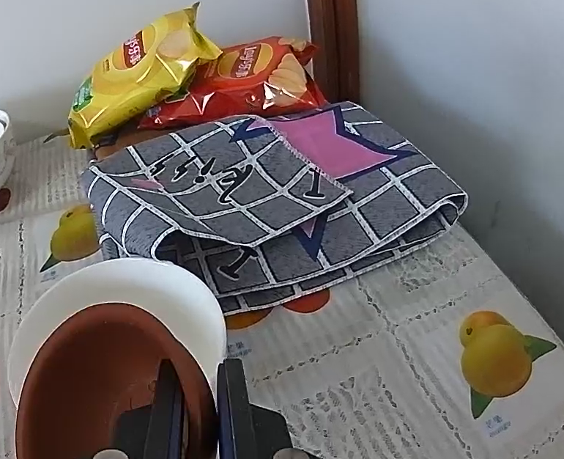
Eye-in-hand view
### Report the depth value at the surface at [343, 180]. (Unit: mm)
It's roughly 357mm from the lens.

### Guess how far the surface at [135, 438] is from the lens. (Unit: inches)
3.3in, roughly.

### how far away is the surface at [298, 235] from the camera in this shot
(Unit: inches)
Estimated at 12.8in.

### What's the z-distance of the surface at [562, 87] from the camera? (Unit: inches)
13.2in, roughly.

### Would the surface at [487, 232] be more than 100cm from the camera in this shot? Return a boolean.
False

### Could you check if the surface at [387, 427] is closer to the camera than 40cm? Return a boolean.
True

